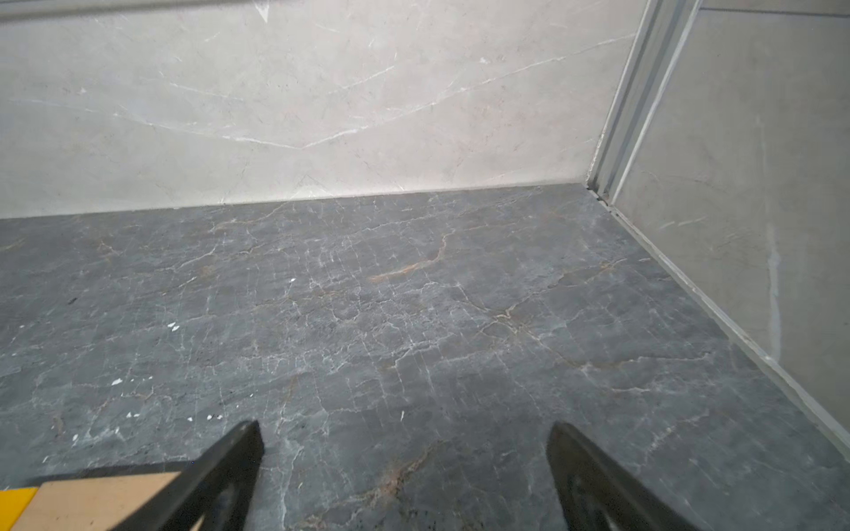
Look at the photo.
Query: Determine whether the tan block at (100, 498) is within 10 centimetres of the end-effector fingertips.
Result: No
